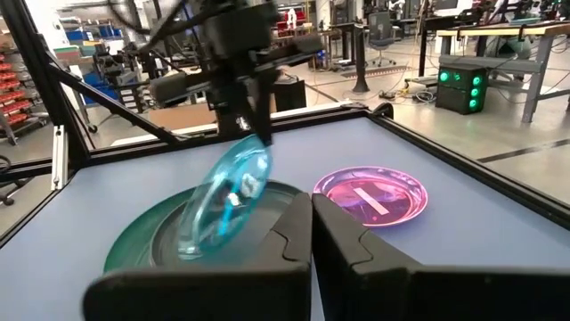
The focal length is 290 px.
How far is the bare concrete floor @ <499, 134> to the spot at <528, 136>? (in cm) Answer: 20.2 cm.
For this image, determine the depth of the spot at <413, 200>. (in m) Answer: 0.411 m.
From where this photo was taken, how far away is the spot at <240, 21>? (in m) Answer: 0.241 m.
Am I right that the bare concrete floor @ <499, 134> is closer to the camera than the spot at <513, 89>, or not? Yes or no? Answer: Yes.
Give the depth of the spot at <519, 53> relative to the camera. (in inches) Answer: 118.6 in.
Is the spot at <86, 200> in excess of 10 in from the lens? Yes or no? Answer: Yes.
